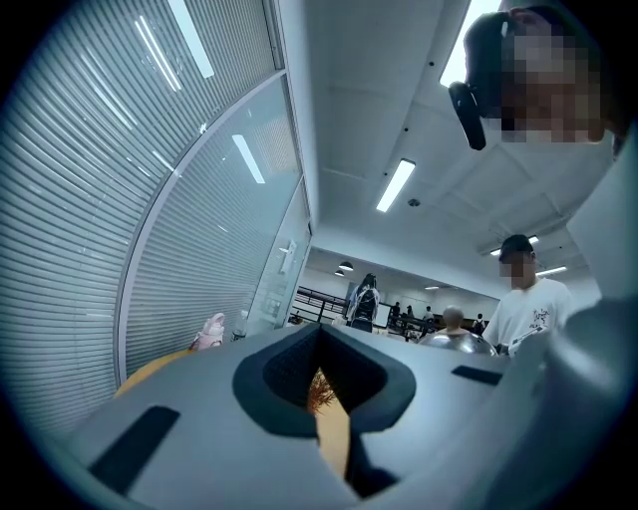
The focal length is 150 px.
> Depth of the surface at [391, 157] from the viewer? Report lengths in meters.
I'd estimate 2.388 meters.
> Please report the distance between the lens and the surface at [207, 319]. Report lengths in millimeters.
755 millimeters or so.
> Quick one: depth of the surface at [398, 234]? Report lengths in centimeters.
It's roughly 385.6 centimeters from the lens.
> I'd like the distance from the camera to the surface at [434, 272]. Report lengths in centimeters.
Close to 359.8 centimeters.
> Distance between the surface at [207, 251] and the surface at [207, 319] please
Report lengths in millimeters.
I get 438 millimeters.
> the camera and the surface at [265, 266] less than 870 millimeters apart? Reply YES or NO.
NO
